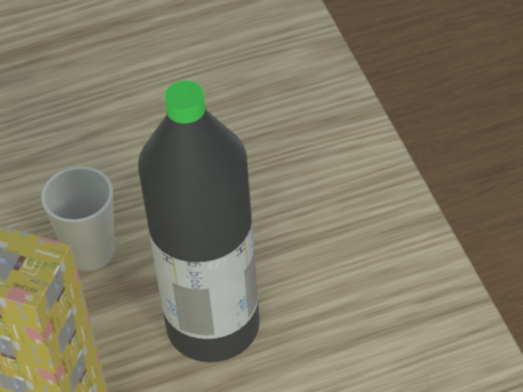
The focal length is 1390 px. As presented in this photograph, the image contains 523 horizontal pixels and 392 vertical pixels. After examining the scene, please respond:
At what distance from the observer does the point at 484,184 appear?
2409mm

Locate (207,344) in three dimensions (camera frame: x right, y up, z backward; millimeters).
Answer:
(-49, -133, -1243)

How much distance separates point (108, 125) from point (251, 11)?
223 mm

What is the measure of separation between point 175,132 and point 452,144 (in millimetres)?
1461

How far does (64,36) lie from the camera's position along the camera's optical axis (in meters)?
1.542

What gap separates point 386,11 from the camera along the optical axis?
268.9 cm

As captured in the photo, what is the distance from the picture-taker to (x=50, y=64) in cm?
151.5

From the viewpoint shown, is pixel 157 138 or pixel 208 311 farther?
pixel 208 311

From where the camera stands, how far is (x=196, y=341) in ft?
4.078

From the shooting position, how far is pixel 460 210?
7.791 ft

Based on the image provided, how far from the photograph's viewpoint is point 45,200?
1.282 meters

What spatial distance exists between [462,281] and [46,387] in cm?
44.5

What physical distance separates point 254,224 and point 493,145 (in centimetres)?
118.1

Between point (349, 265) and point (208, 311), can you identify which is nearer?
point (208, 311)

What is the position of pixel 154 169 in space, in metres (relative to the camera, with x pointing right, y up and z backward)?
(-0.084, 0.021, -1.088)

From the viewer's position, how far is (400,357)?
1262 millimetres

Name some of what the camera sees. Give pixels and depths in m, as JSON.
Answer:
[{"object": "cup", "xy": [80, 202], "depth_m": 1.333}]
